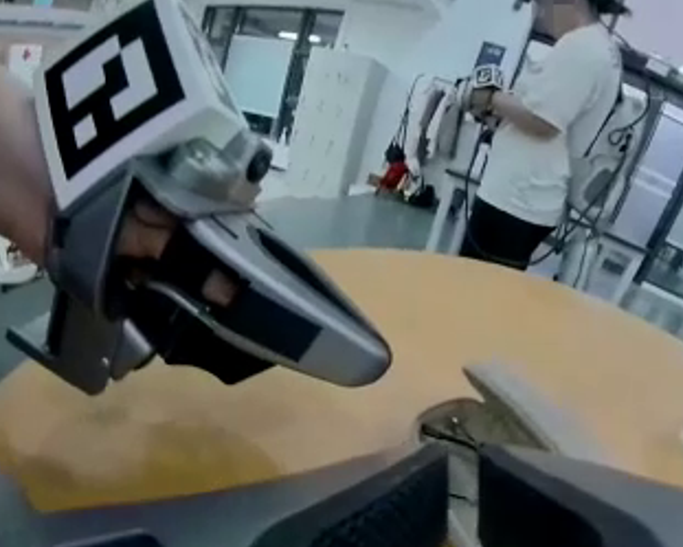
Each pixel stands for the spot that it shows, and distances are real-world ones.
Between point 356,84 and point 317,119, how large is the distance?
0.738 m

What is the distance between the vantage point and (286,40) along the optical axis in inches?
198.74

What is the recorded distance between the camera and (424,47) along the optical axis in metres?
3.744

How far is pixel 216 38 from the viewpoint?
575.4 cm

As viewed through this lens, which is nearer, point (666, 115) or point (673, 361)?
point (673, 361)

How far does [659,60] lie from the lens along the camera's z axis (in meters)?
2.282

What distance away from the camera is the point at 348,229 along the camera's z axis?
3196 millimetres

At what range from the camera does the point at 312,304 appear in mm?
145

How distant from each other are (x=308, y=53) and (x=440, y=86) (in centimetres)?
253.1

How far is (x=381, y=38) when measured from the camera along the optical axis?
4037 millimetres

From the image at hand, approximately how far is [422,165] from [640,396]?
398.6 centimetres

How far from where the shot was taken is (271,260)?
0.500 feet

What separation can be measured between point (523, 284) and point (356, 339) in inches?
18.60

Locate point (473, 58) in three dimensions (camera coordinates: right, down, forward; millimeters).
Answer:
(1426, -2691, 3457)

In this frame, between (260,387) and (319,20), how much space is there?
5979mm

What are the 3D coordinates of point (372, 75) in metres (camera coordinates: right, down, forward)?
(0.255, -2.492, 3.928)

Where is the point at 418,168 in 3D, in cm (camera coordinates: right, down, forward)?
(88.4, -130.1, 390.4)

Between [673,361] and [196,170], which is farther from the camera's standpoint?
[673,361]

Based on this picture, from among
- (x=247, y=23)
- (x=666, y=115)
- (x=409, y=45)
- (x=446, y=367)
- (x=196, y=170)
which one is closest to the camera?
(x=196, y=170)

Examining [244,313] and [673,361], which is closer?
[244,313]

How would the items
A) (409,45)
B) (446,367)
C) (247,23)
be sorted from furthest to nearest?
(247,23), (409,45), (446,367)

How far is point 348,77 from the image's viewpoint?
400.6 cm

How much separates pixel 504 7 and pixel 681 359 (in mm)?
4512
